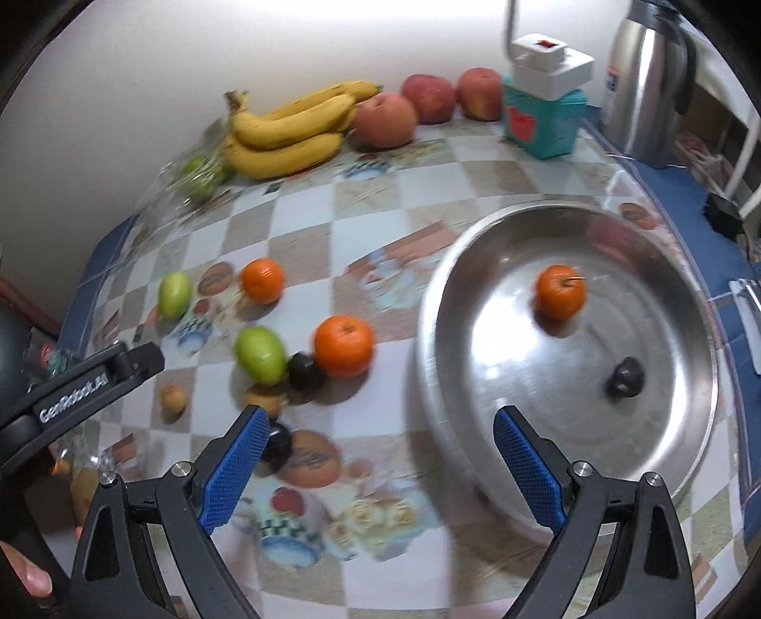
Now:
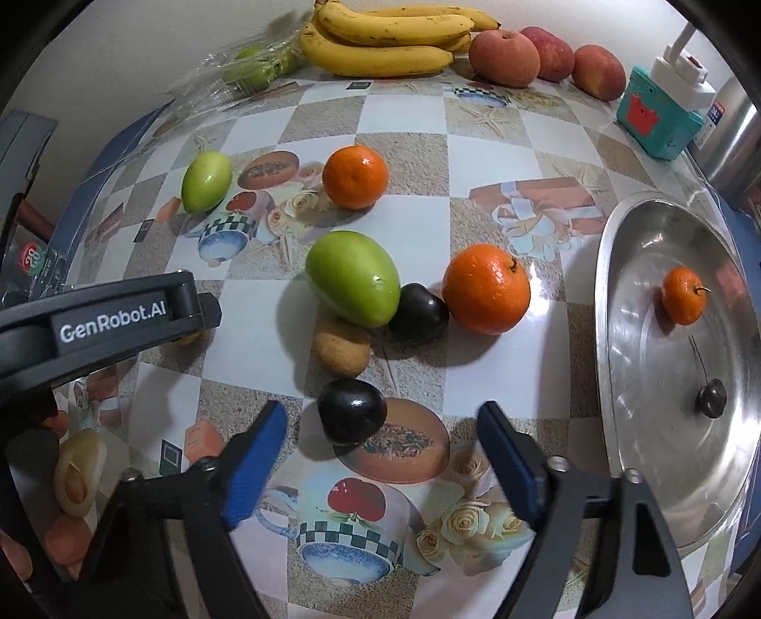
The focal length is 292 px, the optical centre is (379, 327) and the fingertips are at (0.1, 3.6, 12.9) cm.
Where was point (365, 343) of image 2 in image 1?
[274, 396]
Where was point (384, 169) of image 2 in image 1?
[279, 271]
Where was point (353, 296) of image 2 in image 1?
[252, 369]
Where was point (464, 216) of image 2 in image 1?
[340, 291]
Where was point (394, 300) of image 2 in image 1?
[278, 367]
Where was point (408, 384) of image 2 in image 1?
[309, 420]
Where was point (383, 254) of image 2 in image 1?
[272, 337]
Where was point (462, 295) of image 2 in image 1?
[317, 356]
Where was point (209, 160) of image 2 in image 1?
[174, 278]
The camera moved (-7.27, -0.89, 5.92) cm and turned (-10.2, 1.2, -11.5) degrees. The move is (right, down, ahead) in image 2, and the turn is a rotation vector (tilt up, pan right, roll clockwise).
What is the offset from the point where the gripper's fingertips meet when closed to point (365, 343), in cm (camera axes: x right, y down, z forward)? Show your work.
Same point in image 1: (274, 396)
Lens distortion: too large to triangulate
Depth ≈ 12.3 cm
Right of the camera = (x − centre x) × depth ÷ focal length = (365 − 379) × 12.3 ÷ 292 = -0.6 cm
Down from the camera = (y − centre y) × depth ÷ focal length = (343 − 327) × 12.3 ÷ 292 = 0.7 cm
Offset = (right, down, depth) − fingertips = (-0.6, 0.7, 12.3) − (0.1, 3.6, 12.9) = (-0.7, -2.9, -0.6) cm
Is that point where the fingertips would close? no
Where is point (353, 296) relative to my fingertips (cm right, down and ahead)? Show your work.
Same point in image 1: (252, 369)
Lens distortion: too large to triangulate
Depth ≈ 10.9 cm
Right of the camera = (x − centre x) × depth ÷ focal length = (353 − 379) × 10.9 ÷ 292 = -1.0 cm
Down from the camera = (y − centre y) × depth ÷ focal length = (296 − 327) × 10.9 ÷ 292 = -1.2 cm
Offset = (right, down, depth) − fingertips = (-1.0, -1.2, 10.9) − (0.1, 3.6, 12.9) = (-1.1, -4.8, -2.0) cm
Is that point where the fingertips would close? no
